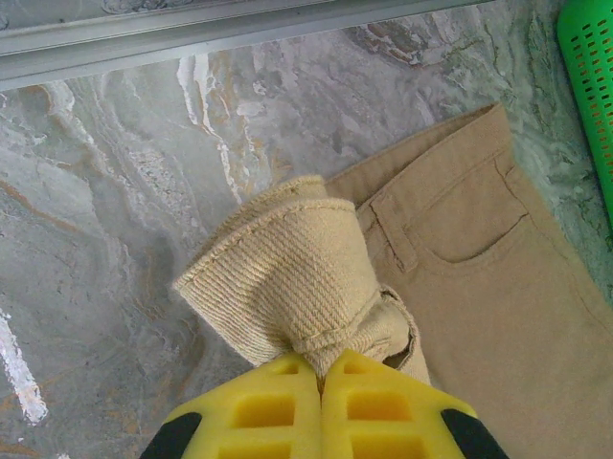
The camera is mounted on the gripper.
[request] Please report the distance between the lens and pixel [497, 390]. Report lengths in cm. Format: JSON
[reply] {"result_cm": 28.2}
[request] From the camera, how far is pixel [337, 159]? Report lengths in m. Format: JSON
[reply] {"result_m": 0.248}
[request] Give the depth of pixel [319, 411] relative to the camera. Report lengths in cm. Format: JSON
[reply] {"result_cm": 6.3}
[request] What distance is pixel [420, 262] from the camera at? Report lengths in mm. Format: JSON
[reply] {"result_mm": 265}
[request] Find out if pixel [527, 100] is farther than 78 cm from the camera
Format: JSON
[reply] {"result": false}
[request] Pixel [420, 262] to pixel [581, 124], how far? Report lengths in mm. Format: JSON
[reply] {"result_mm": 218}
